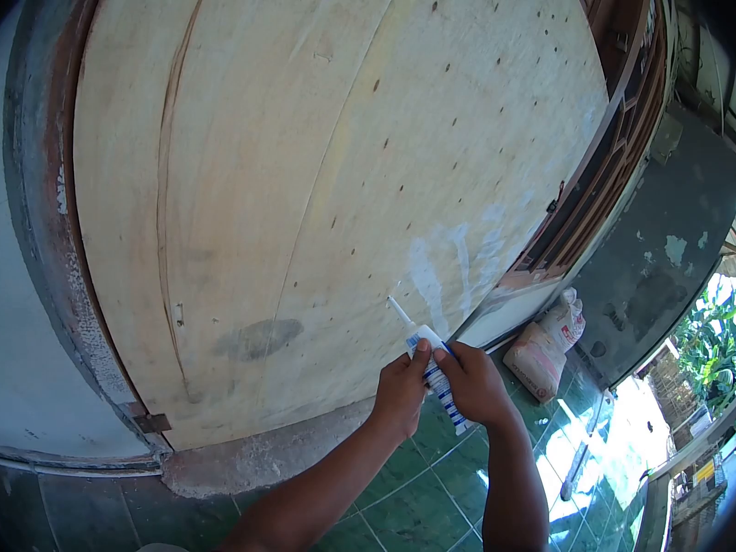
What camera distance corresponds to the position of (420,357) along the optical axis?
0.37 meters

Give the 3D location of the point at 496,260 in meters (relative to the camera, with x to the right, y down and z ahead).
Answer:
(0.286, -0.035, 0.585)

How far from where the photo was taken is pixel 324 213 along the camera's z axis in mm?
252

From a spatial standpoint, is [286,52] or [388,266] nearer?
[286,52]

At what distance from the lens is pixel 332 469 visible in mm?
288

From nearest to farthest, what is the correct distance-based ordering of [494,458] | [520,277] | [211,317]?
1. [211,317]
2. [494,458]
3. [520,277]

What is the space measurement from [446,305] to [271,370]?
388 mm

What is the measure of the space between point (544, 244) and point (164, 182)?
100.0 centimetres

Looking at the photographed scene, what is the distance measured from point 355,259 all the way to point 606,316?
2579mm

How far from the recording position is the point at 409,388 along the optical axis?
0.33m

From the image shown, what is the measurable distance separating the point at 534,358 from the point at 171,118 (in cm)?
166.3

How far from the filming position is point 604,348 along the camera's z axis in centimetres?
178.1

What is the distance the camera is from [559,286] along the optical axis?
169.4 centimetres

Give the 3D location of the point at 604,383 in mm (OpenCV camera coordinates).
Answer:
(2176, 956, 1769)

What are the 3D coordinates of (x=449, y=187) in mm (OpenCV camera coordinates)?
(97, -105, 317)

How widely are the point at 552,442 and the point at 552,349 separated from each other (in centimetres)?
58.4

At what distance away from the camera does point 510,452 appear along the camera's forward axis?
27.2cm

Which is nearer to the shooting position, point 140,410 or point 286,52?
point 286,52

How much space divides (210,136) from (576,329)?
214.9cm

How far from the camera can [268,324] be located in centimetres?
32.4

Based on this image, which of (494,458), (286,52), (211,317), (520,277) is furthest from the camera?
(520,277)

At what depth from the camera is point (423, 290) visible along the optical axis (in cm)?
48.4

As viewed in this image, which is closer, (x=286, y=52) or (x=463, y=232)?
(x=286, y=52)
